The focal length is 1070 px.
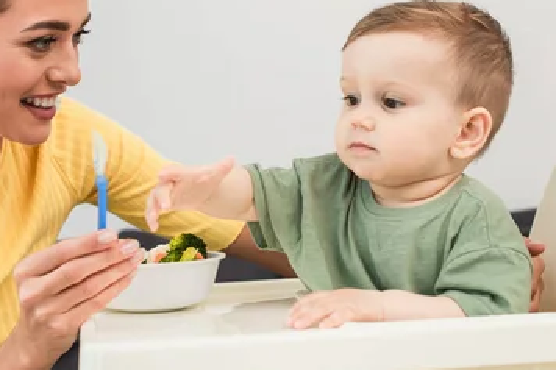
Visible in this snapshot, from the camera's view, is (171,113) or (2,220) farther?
(171,113)

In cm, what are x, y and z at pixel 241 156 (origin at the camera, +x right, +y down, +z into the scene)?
(-8, -6, 231)

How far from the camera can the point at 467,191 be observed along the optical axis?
101cm

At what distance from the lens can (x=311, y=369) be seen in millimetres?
771

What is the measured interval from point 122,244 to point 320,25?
4.65 ft

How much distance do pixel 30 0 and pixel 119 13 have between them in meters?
1.06

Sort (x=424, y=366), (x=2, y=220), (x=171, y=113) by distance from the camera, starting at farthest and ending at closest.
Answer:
(x=171, y=113) > (x=2, y=220) > (x=424, y=366)

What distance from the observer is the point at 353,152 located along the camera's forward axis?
3.35ft

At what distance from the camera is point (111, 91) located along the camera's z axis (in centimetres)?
223

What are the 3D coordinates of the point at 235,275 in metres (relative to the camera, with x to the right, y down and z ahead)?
(-0.08, 0.18, 2.09)

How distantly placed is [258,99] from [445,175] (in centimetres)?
129

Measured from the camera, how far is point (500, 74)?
1069 millimetres

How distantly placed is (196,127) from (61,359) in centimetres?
57

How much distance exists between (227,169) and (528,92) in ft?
5.17

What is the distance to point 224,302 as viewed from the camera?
3.54 ft

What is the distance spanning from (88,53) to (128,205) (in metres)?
0.85

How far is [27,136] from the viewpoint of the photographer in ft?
3.93

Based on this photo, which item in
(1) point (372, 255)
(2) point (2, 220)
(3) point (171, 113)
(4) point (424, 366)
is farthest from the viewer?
(3) point (171, 113)

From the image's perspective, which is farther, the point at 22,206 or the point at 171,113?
the point at 171,113

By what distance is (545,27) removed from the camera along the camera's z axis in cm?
241

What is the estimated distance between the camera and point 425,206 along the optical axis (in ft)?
3.30

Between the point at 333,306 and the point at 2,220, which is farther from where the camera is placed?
the point at 2,220

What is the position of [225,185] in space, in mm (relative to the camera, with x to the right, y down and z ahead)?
(-50, 0, 1026)
